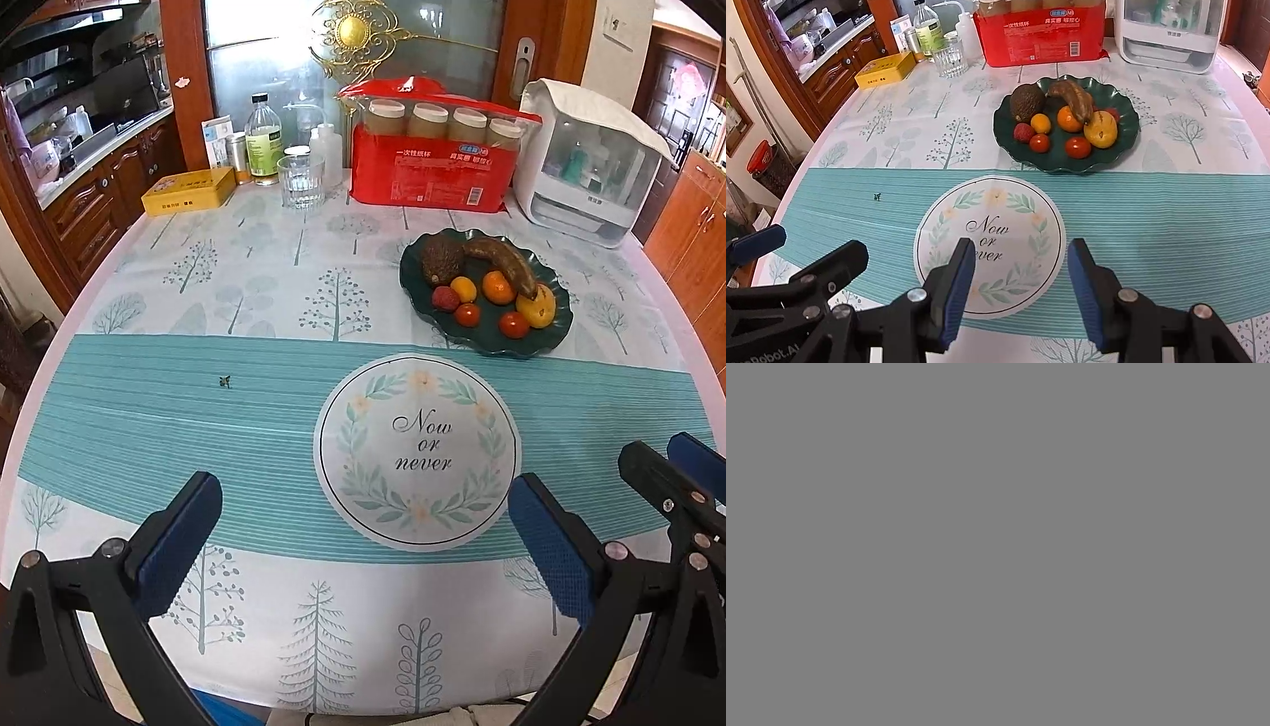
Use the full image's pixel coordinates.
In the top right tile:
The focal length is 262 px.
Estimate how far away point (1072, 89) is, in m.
0.377
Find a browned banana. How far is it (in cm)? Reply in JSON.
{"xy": [1074, 98], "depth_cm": 36.6}
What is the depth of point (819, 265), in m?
0.089
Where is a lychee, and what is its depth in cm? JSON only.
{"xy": [1023, 133], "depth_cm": 40.2}
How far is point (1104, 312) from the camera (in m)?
0.071
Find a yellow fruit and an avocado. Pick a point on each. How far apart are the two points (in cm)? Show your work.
Yellow fruit: pixel (1101, 129), depth ≈ 36.1 cm
Avocado: pixel (1027, 102), depth ≈ 41.4 cm
Offset across the image ≈ 11.7 cm
Depth offset = 41.4 − 36.1 = 5.3 cm
Distance = √(offset across the image² + depth offset²) = √(11.7² + 5.3²) = 12.8 cm
